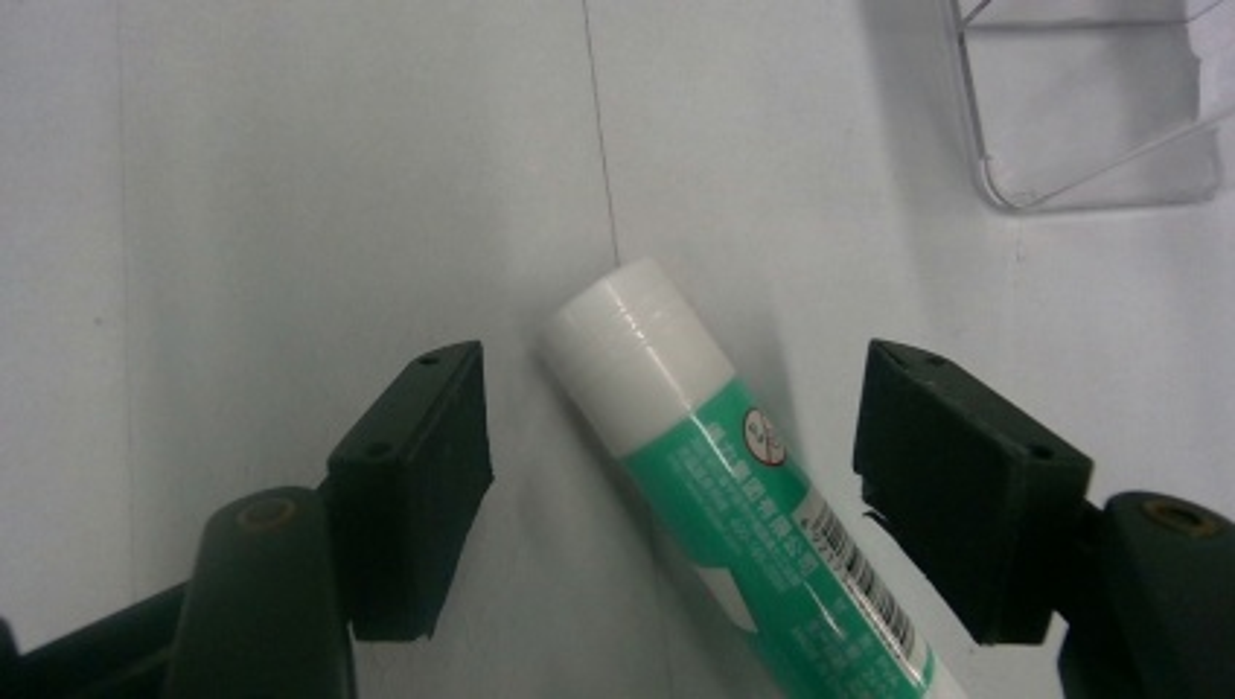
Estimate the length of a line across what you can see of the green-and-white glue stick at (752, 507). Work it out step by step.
Real span ≈ 2.3 cm
Endpoints: (689, 553), (803, 472)
Apparent span = √((803 - 689)² + (553 - 472)²) = 140 px
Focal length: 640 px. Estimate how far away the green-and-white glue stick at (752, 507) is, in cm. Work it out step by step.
Depth = focal length × real span / apparent span = 640 × 2.3 / 140 = 10.5 cm
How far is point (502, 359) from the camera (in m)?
0.122
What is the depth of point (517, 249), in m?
0.125
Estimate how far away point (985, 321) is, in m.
0.133
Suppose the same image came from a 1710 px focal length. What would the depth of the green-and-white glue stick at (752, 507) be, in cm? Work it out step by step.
Depth = focal length × real span / apparent span = 1710 × 2.3 / 140 = 28.1 cm
